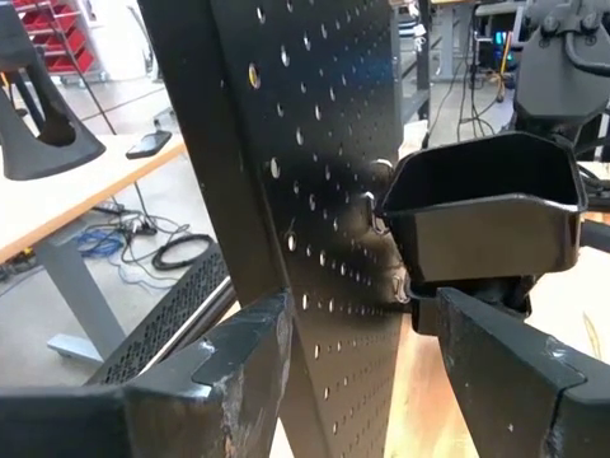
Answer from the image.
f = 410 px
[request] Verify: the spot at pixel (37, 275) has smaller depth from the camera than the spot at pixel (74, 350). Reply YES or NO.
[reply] NO
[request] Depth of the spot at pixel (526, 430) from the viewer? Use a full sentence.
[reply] Looking through the camera, the spot at pixel (526, 430) is about 0.06 m away.
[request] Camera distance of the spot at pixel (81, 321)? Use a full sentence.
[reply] The spot at pixel (81, 321) appears at a camera distance of 1.44 m.
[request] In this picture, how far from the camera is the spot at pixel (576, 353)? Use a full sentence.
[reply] The z-distance from the camera to the spot at pixel (576, 353) is 0.06 m.
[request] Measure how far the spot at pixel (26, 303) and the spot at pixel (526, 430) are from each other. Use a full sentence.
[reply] The spot at pixel (26, 303) and the spot at pixel (526, 430) are 2.50 m apart.
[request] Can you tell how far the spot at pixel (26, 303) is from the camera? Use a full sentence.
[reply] The spot at pixel (26, 303) lies at roughly 2.11 m from the camera.
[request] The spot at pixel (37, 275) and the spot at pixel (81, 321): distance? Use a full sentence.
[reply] The vector from the spot at pixel (37, 275) to the spot at pixel (81, 321) has a length of 1.12 m.
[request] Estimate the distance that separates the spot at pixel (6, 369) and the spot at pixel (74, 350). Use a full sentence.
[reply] The distance of the spot at pixel (6, 369) from the spot at pixel (74, 350) is about 0.32 m.
